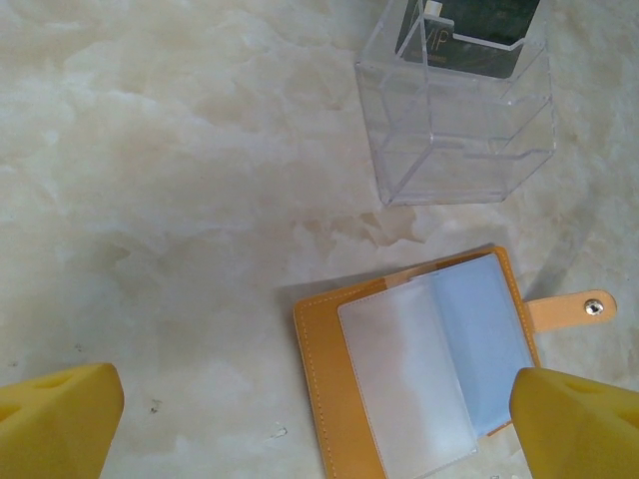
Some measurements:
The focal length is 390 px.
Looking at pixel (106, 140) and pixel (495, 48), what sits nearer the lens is pixel (106, 140).
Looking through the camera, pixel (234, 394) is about 17.5cm away.
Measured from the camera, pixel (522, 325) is 25.0cm away.
